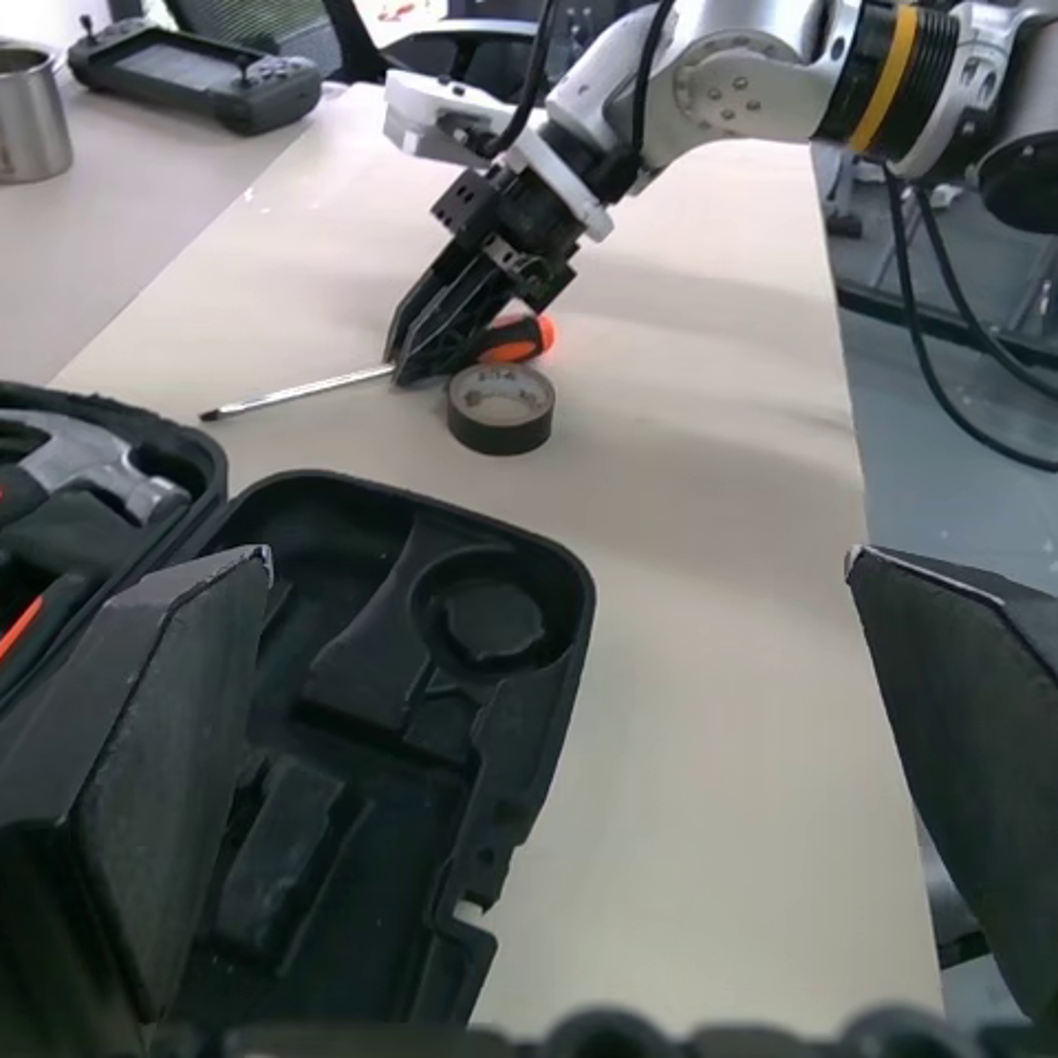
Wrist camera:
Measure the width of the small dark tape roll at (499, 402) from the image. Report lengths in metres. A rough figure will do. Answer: 0.05 m
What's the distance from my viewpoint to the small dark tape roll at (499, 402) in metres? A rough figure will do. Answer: 0.41 m
